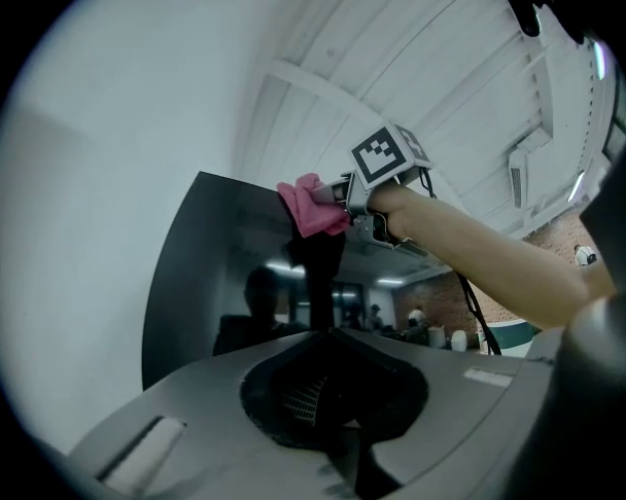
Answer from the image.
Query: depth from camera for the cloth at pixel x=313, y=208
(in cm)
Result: Approx. 26.8 cm
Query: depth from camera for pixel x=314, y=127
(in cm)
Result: Approx. 110.5 cm
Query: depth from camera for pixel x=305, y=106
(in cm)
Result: Approx. 94.7 cm
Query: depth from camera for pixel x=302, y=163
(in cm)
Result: Approx. 143.8 cm
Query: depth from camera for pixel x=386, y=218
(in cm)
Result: Approx. 19.9 cm
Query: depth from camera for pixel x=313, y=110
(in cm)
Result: Approx. 98.0 cm
